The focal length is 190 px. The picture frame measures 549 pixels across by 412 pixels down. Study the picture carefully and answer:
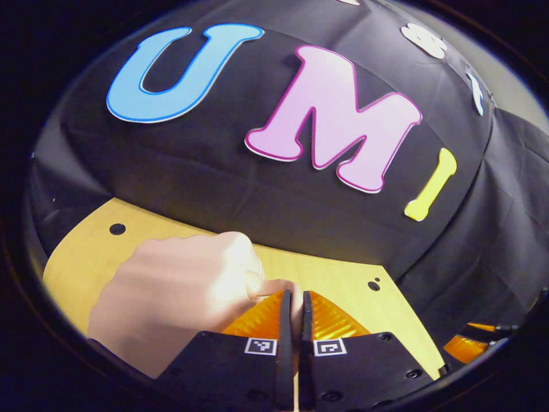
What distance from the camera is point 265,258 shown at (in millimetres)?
502

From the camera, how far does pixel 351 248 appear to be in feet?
1.90

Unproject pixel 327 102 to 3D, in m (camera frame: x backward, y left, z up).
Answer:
(-0.311, -0.099, 0.241)

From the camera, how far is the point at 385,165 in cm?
40.7

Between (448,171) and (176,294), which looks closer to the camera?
(176,294)

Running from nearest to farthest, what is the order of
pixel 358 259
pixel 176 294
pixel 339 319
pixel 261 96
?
pixel 339 319 < pixel 176 294 < pixel 261 96 < pixel 358 259

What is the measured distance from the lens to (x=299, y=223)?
0.50 metres

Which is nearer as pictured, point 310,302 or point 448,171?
point 310,302

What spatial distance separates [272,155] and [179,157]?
0.681ft

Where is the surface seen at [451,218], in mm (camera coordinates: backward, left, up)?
(-569, -824, -62)

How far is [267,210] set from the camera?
0.46 meters

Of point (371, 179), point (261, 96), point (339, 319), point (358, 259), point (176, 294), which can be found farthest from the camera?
point (358, 259)

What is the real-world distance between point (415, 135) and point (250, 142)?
1.444 ft

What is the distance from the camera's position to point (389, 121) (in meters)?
0.33

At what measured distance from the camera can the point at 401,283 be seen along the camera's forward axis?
799 mm

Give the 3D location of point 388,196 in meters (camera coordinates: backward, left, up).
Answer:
(-0.468, -0.331, 0.033)

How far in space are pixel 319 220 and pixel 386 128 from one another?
0.33 meters

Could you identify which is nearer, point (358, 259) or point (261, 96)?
point (261, 96)

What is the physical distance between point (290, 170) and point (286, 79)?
226 millimetres

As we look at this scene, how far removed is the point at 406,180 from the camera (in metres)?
0.44

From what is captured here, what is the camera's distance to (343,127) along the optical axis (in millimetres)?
345

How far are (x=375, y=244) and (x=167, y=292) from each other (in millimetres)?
654

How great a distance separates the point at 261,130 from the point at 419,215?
62.7 centimetres
